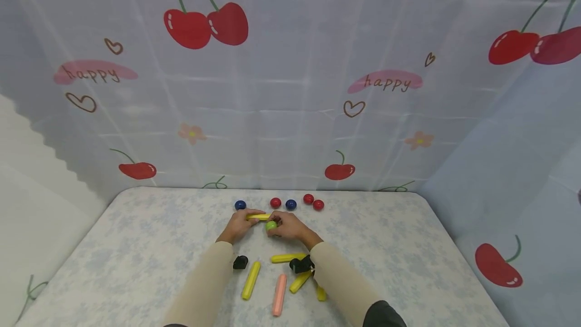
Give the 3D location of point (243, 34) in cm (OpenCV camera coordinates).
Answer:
(-8.1, -25.7, 38.7)

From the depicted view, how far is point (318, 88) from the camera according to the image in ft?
1.565

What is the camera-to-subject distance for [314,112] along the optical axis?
52.1 cm

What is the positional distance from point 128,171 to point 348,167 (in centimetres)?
67.6

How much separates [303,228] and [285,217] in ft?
0.182

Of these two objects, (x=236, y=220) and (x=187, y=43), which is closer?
(x=187, y=43)

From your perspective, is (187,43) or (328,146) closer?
(187,43)

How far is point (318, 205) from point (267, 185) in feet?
0.599

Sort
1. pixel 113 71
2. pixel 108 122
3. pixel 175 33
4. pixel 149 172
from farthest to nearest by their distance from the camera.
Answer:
pixel 149 172 > pixel 108 122 > pixel 113 71 > pixel 175 33

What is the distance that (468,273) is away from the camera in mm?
528

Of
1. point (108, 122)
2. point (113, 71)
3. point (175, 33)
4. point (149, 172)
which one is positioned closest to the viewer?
point (175, 33)

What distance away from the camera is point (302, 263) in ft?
1.607

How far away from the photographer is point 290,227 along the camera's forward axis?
0.533 m

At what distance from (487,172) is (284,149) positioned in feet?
1.751

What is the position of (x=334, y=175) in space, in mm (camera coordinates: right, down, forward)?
(148, 41, 693)

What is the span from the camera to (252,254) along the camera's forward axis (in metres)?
0.556

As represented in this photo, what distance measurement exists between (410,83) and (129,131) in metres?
0.684

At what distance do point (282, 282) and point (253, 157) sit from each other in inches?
14.15

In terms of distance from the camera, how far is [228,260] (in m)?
0.441

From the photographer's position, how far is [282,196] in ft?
2.343

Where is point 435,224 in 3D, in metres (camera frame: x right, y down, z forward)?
(0.434, 0.202, 0.641)

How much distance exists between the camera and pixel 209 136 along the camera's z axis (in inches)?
22.52

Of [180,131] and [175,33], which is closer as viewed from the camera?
[175,33]
